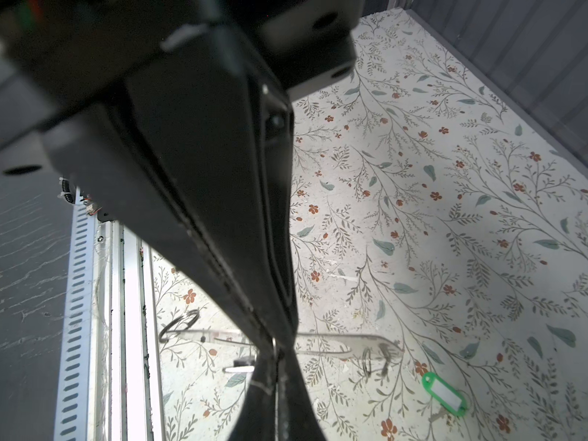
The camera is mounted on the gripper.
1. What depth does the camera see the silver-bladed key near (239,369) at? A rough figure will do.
~32 cm
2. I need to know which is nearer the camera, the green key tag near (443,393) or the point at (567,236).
The green key tag near (443,393)
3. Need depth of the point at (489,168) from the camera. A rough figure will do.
~44 cm
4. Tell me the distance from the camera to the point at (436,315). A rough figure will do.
~34 cm
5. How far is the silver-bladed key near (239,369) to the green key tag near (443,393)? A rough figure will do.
~24 cm
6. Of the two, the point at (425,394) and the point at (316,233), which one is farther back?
The point at (316,233)
